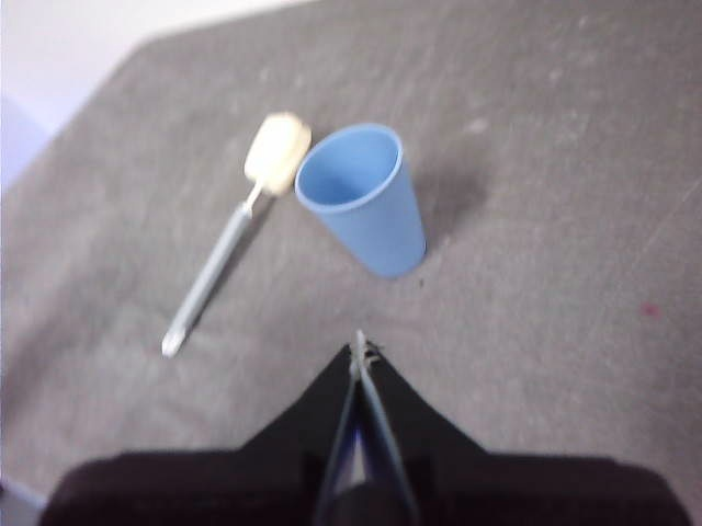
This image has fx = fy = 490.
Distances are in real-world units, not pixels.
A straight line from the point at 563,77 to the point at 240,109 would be 0.400 m long.
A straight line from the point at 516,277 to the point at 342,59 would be 0.405 m long.
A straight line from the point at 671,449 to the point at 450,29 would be 0.494 m long.
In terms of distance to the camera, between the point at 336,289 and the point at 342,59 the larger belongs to the point at 342,59.
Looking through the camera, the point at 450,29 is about 0.585 m away.
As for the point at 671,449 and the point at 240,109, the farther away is the point at 240,109.
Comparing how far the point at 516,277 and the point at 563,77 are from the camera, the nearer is the point at 516,277.
